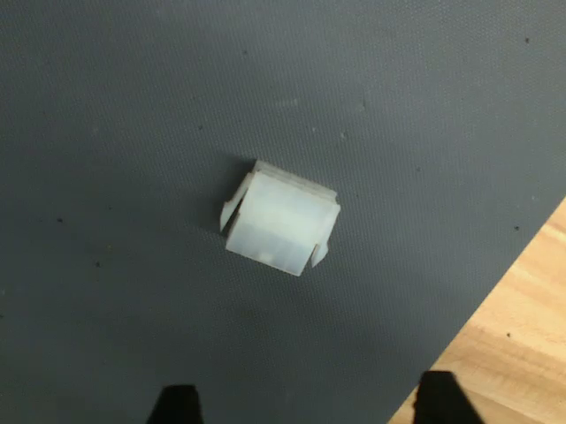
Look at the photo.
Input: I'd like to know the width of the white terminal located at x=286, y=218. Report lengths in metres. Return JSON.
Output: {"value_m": 0.028}
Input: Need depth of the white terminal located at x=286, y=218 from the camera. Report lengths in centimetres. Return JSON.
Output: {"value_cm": 14.3}
